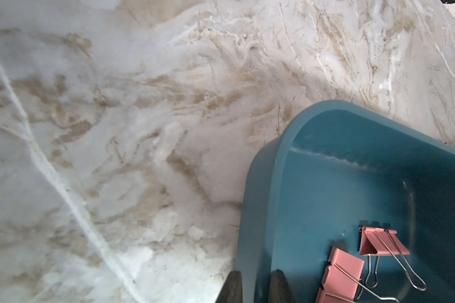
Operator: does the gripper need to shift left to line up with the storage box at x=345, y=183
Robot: no
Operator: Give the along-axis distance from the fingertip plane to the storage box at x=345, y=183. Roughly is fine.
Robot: Something like 4 in.
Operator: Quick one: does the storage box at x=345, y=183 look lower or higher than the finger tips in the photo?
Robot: The storage box at x=345, y=183 is higher in the photo.
